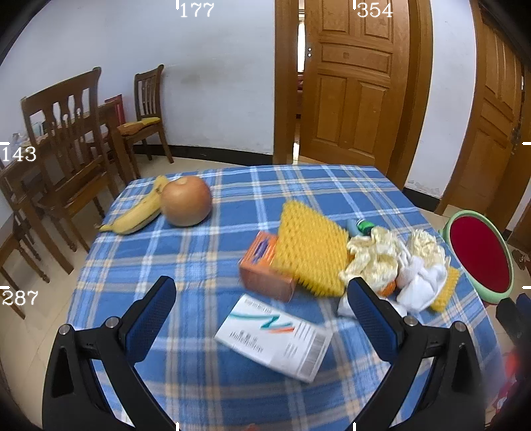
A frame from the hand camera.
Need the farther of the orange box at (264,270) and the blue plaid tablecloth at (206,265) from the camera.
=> blue plaid tablecloth
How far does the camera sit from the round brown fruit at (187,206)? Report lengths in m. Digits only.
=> 0.242
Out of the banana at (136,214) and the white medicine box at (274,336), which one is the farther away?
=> banana
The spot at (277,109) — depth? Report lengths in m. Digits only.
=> 1.218
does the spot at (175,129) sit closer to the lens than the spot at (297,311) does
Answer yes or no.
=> no
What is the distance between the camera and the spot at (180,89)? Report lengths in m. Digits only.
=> 1.318
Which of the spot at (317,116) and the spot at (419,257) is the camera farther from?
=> spot at (317,116)
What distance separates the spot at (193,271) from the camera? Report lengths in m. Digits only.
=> 0.216
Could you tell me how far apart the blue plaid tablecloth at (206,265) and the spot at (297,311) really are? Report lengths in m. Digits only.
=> 0.112
